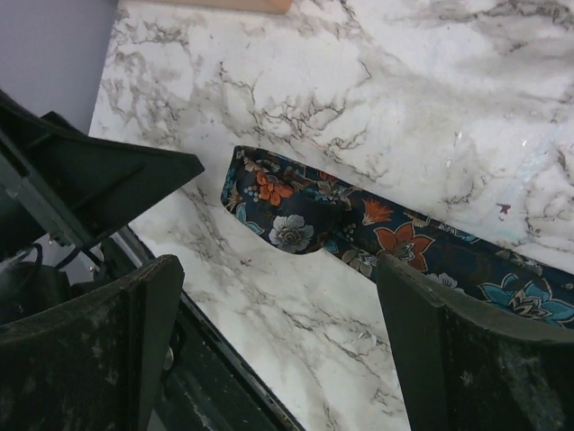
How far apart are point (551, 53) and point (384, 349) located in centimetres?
18.9

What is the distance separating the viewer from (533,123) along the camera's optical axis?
17.7cm

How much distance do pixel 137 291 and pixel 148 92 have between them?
0.366 meters

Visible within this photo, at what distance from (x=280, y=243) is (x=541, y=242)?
0.444 feet

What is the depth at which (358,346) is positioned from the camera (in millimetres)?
240

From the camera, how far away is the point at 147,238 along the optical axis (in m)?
0.413

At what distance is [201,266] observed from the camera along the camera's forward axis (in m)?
0.348

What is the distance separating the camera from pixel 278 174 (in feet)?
0.844

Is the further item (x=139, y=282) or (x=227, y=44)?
(x=227, y=44)

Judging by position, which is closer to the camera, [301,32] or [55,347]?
[55,347]

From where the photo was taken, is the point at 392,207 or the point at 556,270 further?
the point at 392,207

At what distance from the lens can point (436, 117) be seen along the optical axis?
0.208 metres

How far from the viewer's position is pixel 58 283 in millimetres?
342

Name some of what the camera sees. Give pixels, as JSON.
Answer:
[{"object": "tie", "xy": [359, 219]}]

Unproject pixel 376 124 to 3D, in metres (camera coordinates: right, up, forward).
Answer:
(0.059, 0.060, 0.232)

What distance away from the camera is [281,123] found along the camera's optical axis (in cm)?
28.4

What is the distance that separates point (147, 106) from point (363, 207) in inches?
12.18

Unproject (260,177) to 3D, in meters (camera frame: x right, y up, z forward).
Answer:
(-0.016, 0.023, 0.216)
